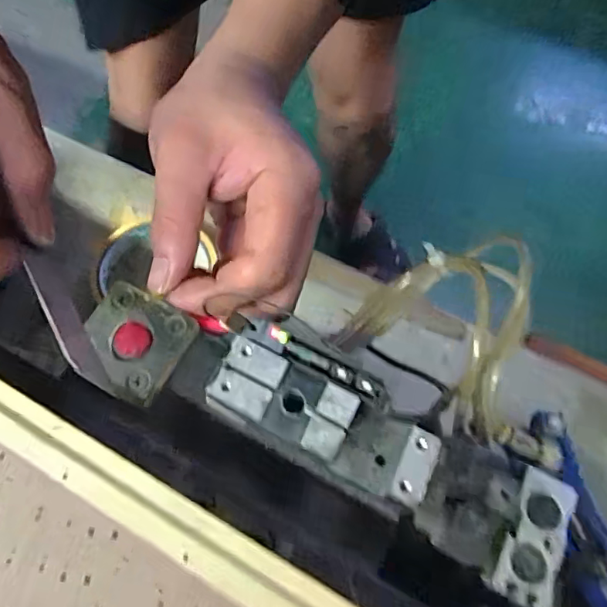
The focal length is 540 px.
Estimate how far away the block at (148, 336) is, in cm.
22.0
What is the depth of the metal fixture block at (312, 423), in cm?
19.5
